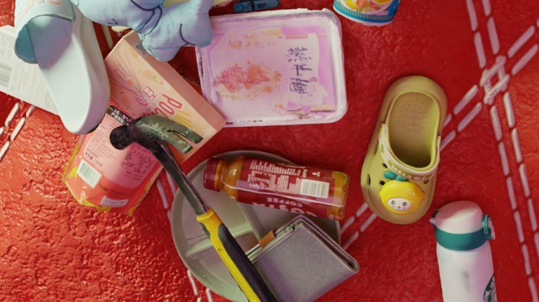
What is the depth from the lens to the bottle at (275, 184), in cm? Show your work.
Opposite edges: (203, 174), (346, 198)
Physical size parallel to the image plane: about 17.7 cm
Size in the image = sqrt((346 - 203)^2 + (198 - 174)^2) = 145 px
Focal length: about 650 px
Depth = focal length * physical size / size in the image = 650 * 17.7 / 145 = 79.3 cm
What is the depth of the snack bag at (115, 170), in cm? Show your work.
Opposite edges: (132, 116), (69, 190)
Physical size parallel to the image plane: about 12.7 cm
Size in the image = sqrt((132 - 69)^2 + (190 - 116)^2) = 97 px
Depth = focal length * physical size / size in the image = 650 * 12.7 / 97 = 85.1 cm
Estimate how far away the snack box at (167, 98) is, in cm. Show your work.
Opposite edges: (109, 52), (205, 142)
Physical size parallel to the image plane: about 15.9 cm
Size in the image = sqrt((205 - 109)^2 + (142 - 52)^2) = 132 px
Depth = focal length * physical size / size in the image = 650 * 15.9 / 132 = 78.3 cm
